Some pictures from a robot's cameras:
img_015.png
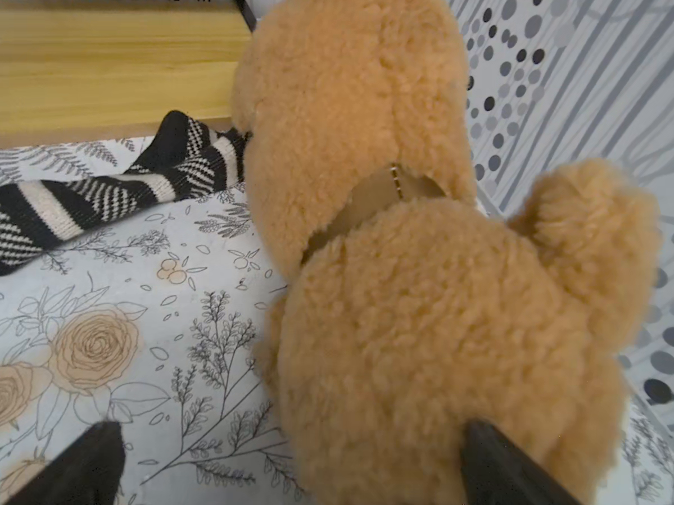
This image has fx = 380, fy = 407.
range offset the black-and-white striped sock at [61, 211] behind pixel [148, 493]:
3 centimeters.
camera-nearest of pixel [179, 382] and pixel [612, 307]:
Pixel [612, 307].
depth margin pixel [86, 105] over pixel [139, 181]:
5 centimeters.
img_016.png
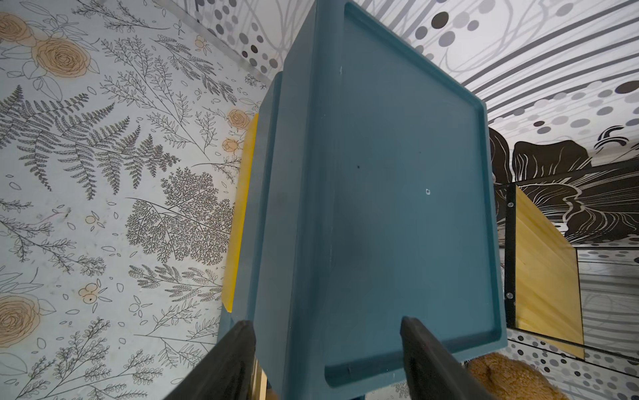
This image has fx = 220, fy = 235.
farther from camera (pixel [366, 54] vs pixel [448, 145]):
Pixel [448, 145].
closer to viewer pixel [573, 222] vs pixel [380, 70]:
Pixel [380, 70].
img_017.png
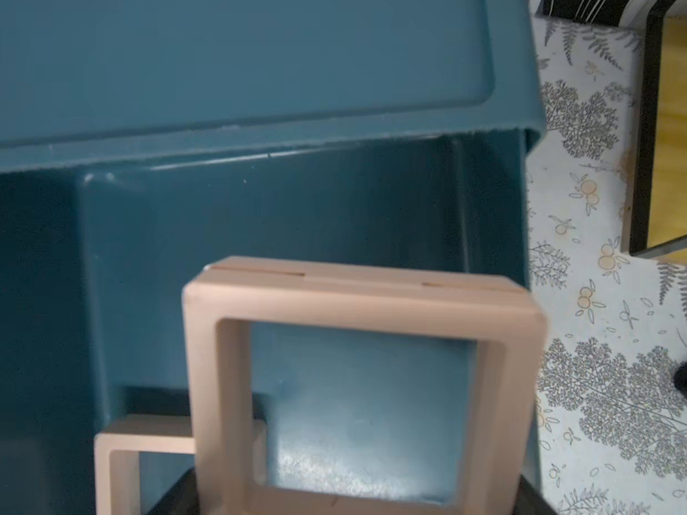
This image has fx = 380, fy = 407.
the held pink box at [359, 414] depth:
16 centimeters.
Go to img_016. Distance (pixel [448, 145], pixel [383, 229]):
10 centimeters.
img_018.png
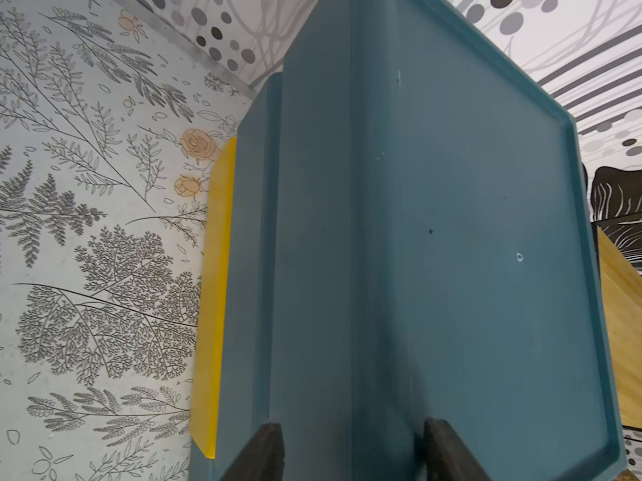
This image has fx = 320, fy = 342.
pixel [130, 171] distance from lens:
27 centimeters.
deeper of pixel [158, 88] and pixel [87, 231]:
Pixel [158, 88].
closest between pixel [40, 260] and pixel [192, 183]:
Pixel [40, 260].
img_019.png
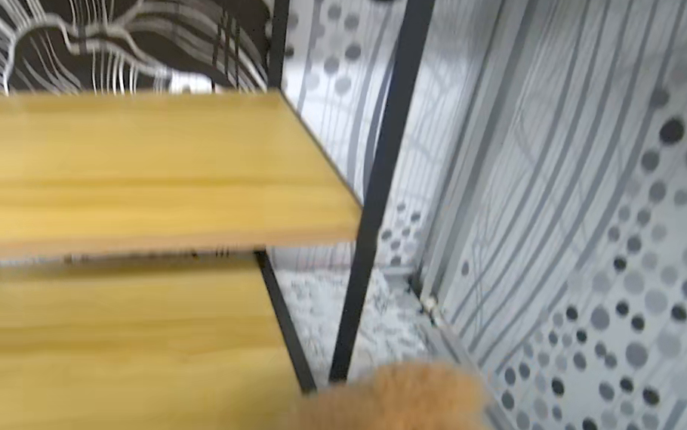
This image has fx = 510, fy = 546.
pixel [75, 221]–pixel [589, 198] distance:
36 centimeters.
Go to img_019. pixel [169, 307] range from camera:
44 centimeters.
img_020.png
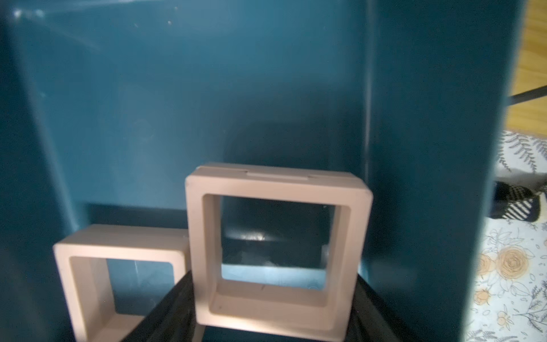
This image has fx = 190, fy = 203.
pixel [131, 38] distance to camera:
9 centimeters.
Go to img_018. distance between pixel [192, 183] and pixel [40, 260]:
11 centimeters.
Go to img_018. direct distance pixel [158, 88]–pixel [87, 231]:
13 centimeters.
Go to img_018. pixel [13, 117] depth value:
24 centimeters.
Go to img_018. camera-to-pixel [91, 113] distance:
26 centimeters.
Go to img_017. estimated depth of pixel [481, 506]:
8 centimeters.
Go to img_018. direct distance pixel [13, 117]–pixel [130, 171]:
7 centimeters.
